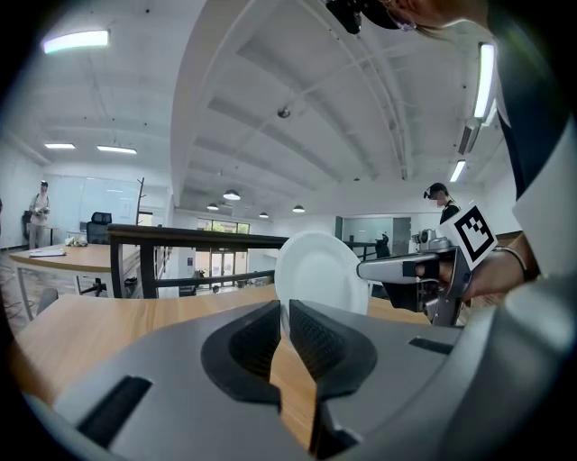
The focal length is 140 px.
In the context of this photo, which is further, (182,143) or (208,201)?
(208,201)

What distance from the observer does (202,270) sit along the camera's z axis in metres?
6.941

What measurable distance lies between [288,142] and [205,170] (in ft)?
11.111

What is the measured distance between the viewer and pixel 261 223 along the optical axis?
8.149 meters

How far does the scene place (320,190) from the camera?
6587 millimetres

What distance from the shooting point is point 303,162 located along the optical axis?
4.548 metres

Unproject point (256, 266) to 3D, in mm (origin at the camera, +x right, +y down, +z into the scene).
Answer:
(-1984, 2172, 8402)

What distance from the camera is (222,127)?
2839mm

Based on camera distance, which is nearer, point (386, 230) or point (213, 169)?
point (213, 169)

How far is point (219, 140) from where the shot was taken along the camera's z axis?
3.361 m

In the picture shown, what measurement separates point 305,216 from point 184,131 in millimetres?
6284

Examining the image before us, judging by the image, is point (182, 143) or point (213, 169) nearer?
point (182, 143)

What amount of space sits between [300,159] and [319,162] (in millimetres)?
711

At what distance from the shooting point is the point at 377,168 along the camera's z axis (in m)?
4.222

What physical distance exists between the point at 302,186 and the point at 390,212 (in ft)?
12.941

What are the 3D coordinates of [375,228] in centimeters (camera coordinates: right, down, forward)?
(438.0, -23.2, 614.4)

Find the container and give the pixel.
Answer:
(320, 271)

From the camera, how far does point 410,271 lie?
5.02 inches
